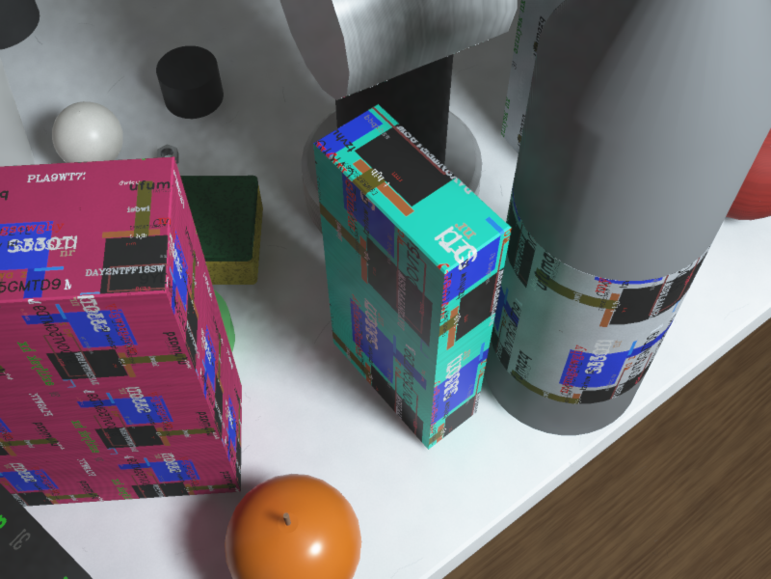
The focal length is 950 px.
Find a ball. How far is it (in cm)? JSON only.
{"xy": [87, 133], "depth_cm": 57.6}
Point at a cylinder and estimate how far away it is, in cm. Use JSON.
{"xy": [190, 82], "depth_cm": 61.2}
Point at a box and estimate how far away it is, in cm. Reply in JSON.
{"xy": [408, 271], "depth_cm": 38.9}
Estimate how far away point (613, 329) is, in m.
0.413
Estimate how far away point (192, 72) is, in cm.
61.7
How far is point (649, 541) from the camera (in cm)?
135.3
